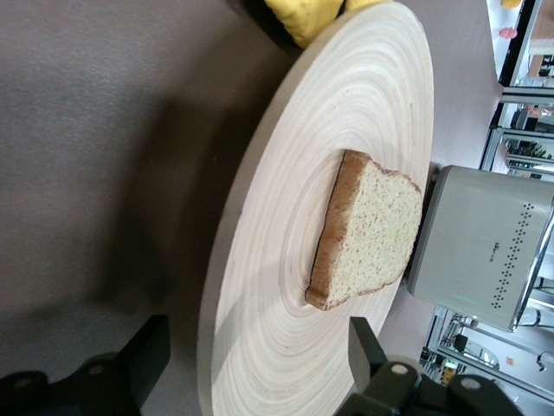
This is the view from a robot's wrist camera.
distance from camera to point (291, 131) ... 6.1 in.
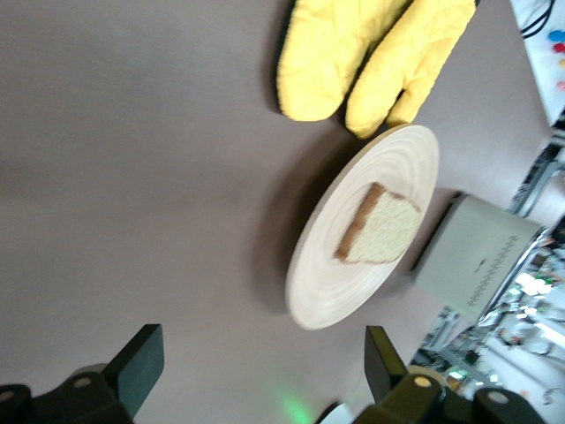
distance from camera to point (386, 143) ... 14.9 in.
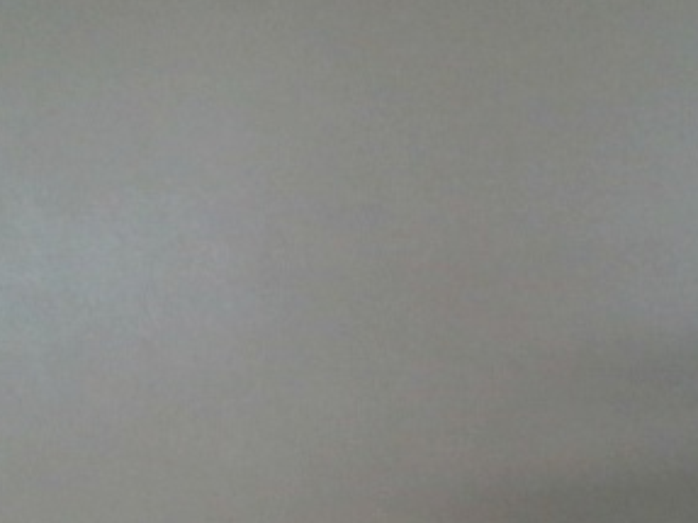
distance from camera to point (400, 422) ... 23.5 in.
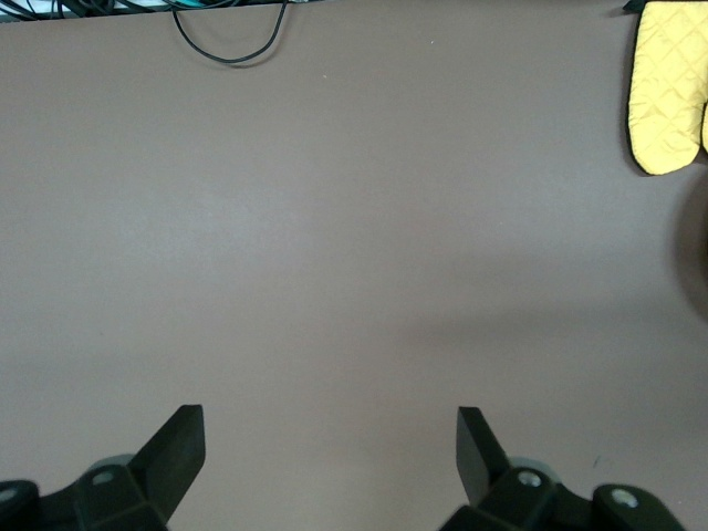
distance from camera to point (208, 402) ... 24.7 in.
